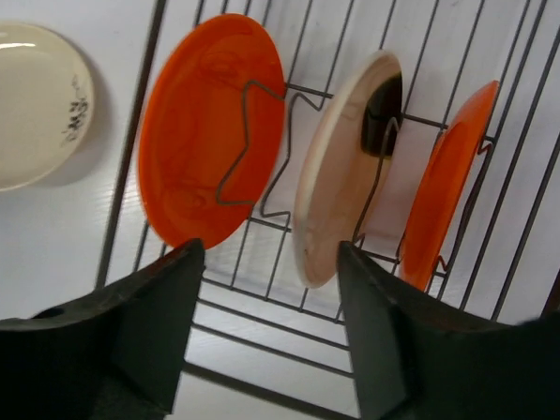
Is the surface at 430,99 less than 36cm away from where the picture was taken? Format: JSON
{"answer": true}

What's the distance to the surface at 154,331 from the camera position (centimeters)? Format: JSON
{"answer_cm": 9}

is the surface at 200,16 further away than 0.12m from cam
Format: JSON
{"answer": true}

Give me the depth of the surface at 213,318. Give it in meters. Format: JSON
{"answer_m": 0.33}

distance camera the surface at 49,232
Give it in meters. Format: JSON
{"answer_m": 0.34}

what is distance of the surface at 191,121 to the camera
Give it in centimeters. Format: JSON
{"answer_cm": 20}

